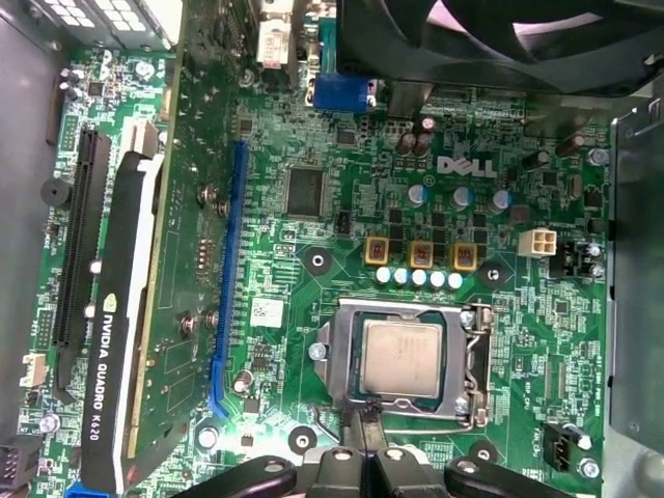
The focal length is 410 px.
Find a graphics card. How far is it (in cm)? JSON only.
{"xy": [125, 310], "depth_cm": 10.4}
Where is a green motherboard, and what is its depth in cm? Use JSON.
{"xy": [342, 156], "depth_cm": 18.1}
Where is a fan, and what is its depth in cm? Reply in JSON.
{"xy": [497, 43], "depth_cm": 12.1}
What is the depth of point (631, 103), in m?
0.16
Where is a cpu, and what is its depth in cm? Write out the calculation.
Pixel: (403, 356)
Endpoints: (361, 356), (440, 361)
Apparent span = √((440 - 361)² + (361 - 356)²) = 79 px
Actual span ≈ 3.2 cm
Depth = focal length × actual span / apparent span = 410 × 3.2 / 79 = 16.6 cm
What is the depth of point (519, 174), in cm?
18.0
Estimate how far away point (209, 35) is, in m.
0.13
